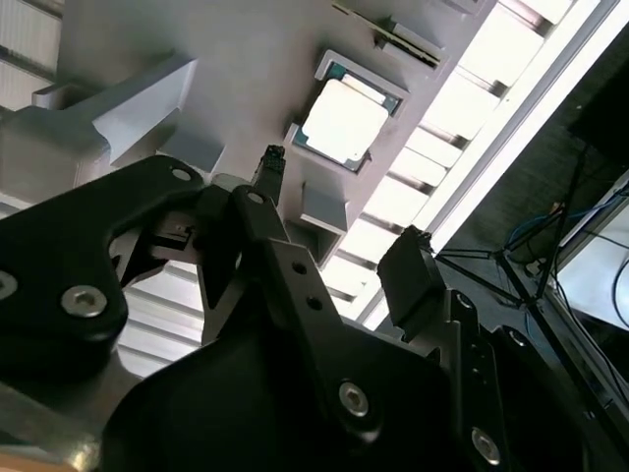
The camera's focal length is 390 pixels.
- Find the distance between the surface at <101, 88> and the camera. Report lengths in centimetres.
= 24.4
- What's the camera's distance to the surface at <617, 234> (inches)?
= 44.5
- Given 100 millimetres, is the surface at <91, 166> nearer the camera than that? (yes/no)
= no
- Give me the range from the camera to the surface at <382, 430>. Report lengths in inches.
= 2.5
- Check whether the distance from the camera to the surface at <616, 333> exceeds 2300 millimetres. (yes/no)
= no
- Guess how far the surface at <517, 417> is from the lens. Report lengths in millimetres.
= 91
